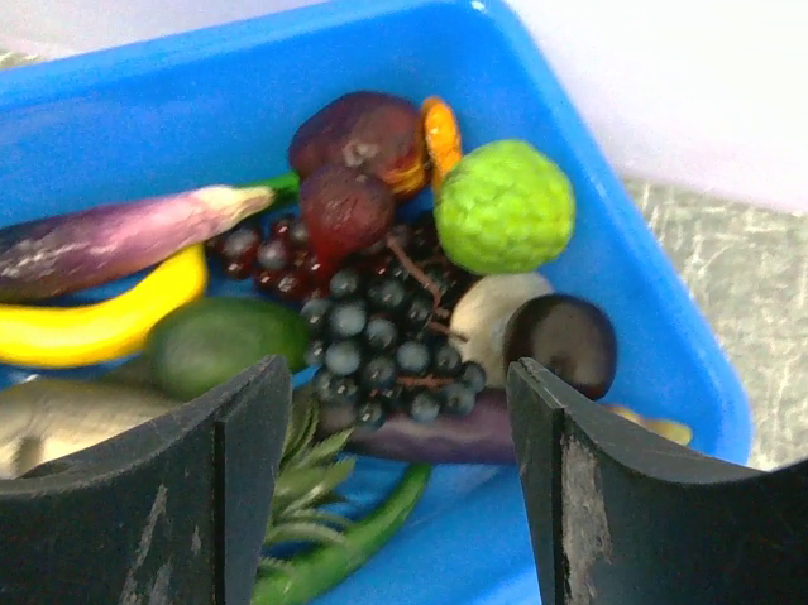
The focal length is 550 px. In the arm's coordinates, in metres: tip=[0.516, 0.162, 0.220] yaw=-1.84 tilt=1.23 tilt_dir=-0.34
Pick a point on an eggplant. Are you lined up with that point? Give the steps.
Eggplant: at (56, 255)
Going straight down, the gripper lands at: (353, 433)
Error right in the image: about -0.162 m
Error up in the image: about 0.088 m
Image right, in the arm's axes = (cos(yaw), sin(yaw)) = (cos(-1.84), sin(-1.84)) = (-0.266, -0.964)
Image up, in the arm's axes = (-sin(yaw), cos(yaw)) = (0.964, -0.266)
Move = error right * image right + error up * image up = -0.162 * (-0.266, -0.964) + 0.088 * (0.964, -0.266) = (0.128, 0.133) m
Target = tip + move = (0.516, 0.162) + (0.128, 0.133) = (0.644, 0.295) m
Distance to move = sqrt(0.128^2 + 0.133^2) = 0.185 m
Lined up (within 0.02 m)? 0.185 >= 0.02, so no
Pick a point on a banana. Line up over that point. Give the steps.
Banana: at (23, 335)
Going straight down, the gripper lands at: (353, 433)
Error right in the image: about -0.177 m
Error up in the image: about 0.049 m
Image right, in the arm's axes = (cos(yaw), sin(yaw)) = (cos(-1.84), sin(-1.84)) = (-0.266, -0.964)
Image up, in the arm's axes = (-sin(yaw), cos(yaw)) = (0.964, -0.266)
Move = error right * image right + error up * image up = -0.177 * (-0.266, -0.964) + 0.049 * (0.964, -0.266) = (0.094, 0.158) m
Target = tip + move = (0.516, 0.162) + (0.094, 0.158) = (0.610, 0.320) m
Distance to move = sqrt(0.094^2 + 0.158^2) = 0.184 m
Lined up before the move (within 0.02 m)? 0.184 >= 0.02, so no
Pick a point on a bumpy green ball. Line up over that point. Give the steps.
Bumpy green ball: at (507, 202)
Going straight down, the gripper lands at: (353, 433)
Error right in the image: about 0.065 m
Error up in the image: about 0.105 m
Image right, in the arm's axes = (cos(yaw), sin(yaw)) = (cos(-1.84), sin(-1.84)) = (-0.266, -0.964)
Image up, in the arm's axes = (-sin(yaw), cos(yaw)) = (0.964, -0.266)
Move = error right * image right + error up * image up = 0.065 * (-0.266, -0.964) + 0.105 * (0.964, -0.266) = (0.084, -0.091) m
Target = tip + move = (0.516, 0.162) + (0.084, -0.091) = (0.600, 0.071) m
Distance to move = sqrt(0.084^2 + (-0.091)^2) = 0.124 m
Lined up before the move (within 0.02 m)? 0.124 >= 0.02, so no
